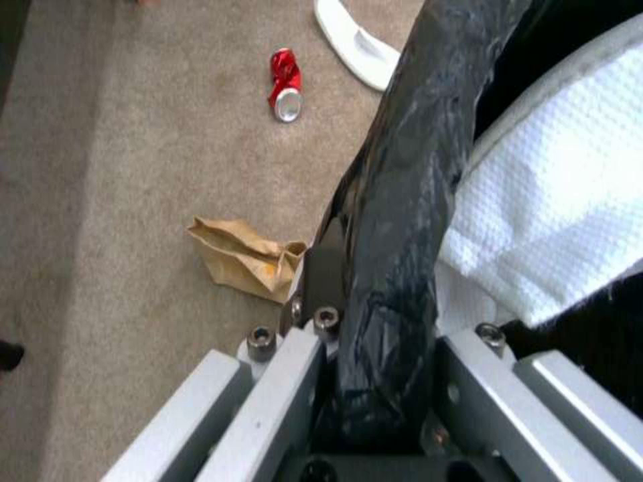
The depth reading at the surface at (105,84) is 64.6 cm.
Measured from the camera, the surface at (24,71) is 64.3 cm away.
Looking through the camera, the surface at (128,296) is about 49.5 cm away.
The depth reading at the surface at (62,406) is 43.4 cm.
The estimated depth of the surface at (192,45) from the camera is 70.4 cm.
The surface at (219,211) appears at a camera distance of 56.1 cm.
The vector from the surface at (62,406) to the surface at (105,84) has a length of 46.0 cm.
